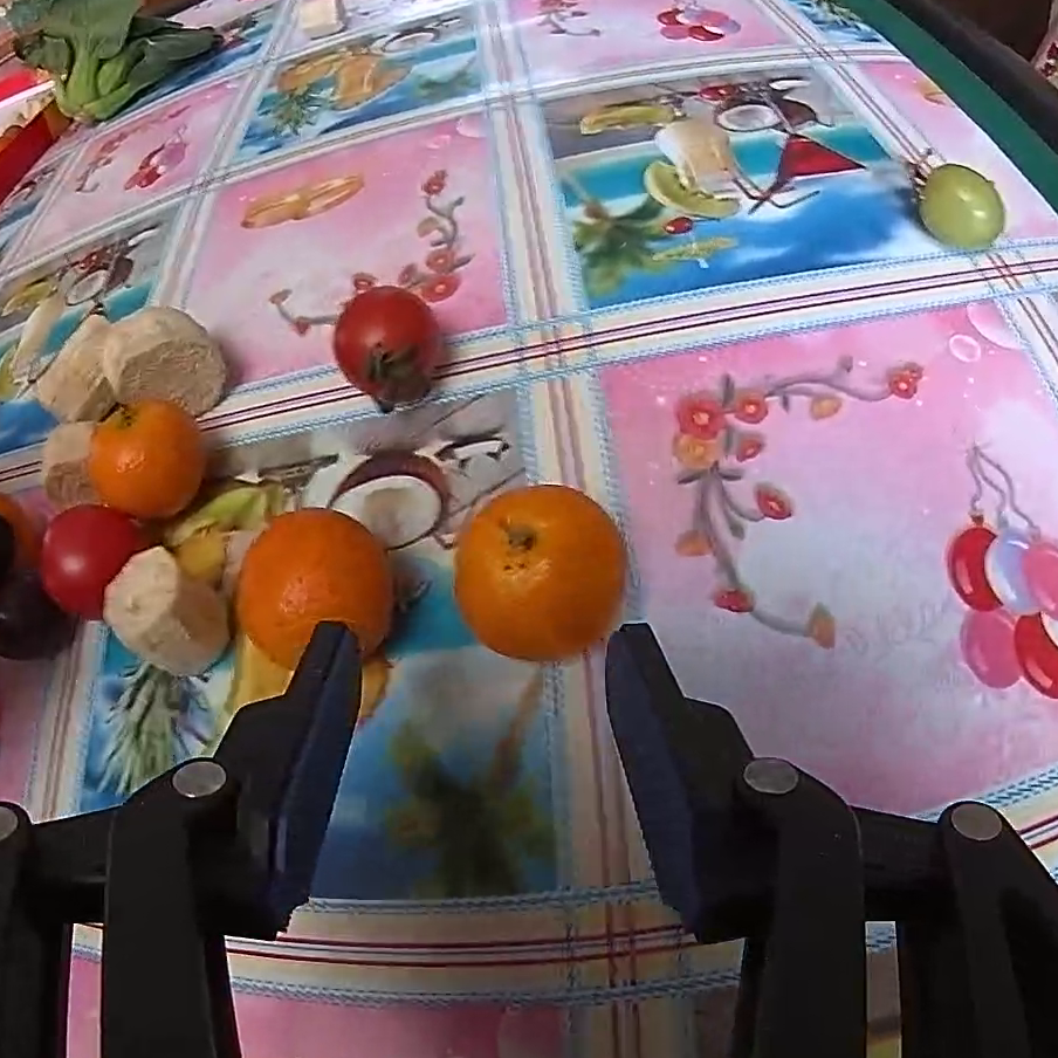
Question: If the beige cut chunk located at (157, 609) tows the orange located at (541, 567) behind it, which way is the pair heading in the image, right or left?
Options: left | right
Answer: left

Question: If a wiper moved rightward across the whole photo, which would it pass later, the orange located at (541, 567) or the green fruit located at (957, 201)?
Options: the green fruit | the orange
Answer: the green fruit

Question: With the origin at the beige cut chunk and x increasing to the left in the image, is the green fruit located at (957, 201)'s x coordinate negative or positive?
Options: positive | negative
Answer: negative

